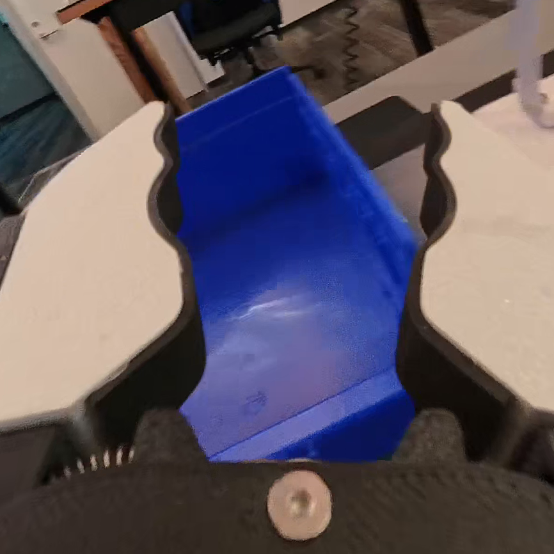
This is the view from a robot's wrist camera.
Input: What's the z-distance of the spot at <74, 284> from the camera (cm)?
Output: approximately 8.0 centimetres
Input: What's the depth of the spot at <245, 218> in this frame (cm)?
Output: approximately 45.5 centimetres
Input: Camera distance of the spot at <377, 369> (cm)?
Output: approximately 28.3 centimetres
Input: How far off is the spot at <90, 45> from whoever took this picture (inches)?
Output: approximately 142.0 inches
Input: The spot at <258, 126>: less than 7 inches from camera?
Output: no
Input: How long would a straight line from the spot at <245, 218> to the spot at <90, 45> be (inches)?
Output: approximately 150.6 inches
